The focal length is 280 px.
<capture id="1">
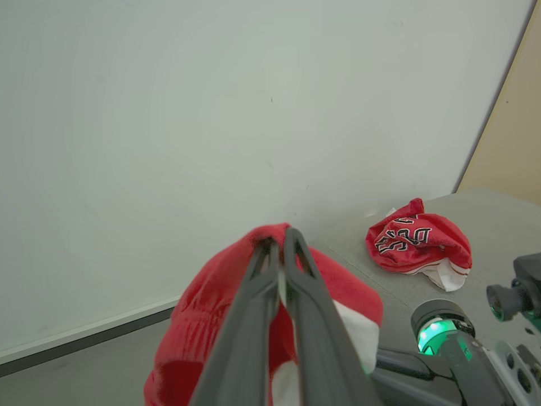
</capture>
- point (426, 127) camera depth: 45.6 inches.
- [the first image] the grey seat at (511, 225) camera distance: 27.6 inches.
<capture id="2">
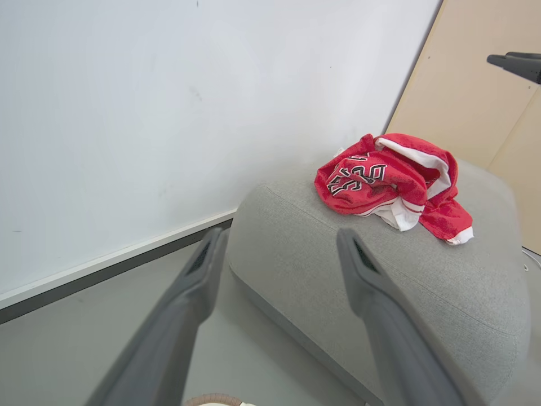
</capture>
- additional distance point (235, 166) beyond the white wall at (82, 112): 14.6 inches.
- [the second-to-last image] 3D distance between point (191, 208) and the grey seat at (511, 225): 33.1 inches.
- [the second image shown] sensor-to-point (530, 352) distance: 30.0 inches.
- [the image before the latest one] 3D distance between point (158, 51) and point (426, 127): 42.7 inches.
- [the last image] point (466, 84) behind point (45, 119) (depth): 35.5 inches.
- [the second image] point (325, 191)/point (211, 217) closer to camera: Point (325, 191).
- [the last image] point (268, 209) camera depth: 21.5 inches.
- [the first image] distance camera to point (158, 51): 20.1 inches.
